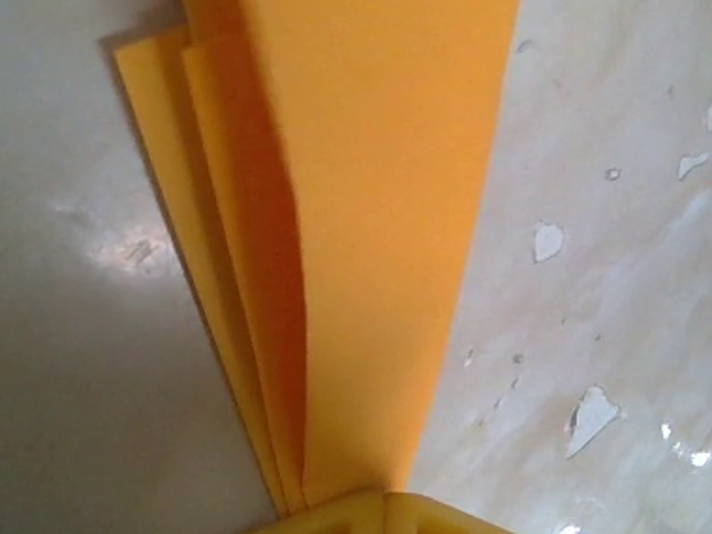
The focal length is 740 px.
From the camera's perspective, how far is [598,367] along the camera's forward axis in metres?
0.12

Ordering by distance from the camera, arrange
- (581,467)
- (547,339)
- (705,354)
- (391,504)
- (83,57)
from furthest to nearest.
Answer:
(705,354) → (581,467) → (547,339) → (391,504) → (83,57)

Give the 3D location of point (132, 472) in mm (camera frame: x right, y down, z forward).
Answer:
(-21, 19, 68)

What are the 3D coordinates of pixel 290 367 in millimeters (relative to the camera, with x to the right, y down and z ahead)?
(-6, 10, 73)

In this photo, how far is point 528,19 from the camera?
0.09 m

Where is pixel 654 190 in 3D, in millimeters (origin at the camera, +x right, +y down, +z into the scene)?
(48, -12, 117)

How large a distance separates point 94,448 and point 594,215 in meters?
0.08

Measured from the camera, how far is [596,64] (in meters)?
0.10

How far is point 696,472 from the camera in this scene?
17.6 centimetres

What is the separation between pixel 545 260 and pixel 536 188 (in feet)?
0.04

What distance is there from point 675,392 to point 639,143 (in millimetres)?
64

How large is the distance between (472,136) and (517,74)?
1.5 centimetres

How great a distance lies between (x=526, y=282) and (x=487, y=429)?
2.3cm

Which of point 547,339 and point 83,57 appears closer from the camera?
point 83,57

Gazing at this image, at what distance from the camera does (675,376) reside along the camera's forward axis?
5.84 inches

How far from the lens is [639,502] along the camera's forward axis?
6.19 inches

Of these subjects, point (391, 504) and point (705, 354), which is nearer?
point (391, 504)

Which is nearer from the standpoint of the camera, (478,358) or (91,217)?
(91,217)

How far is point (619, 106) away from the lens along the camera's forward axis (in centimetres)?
10.3

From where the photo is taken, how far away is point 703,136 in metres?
0.12

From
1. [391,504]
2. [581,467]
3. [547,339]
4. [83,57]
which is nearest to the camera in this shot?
[83,57]

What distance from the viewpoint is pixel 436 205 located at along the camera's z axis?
0.253ft
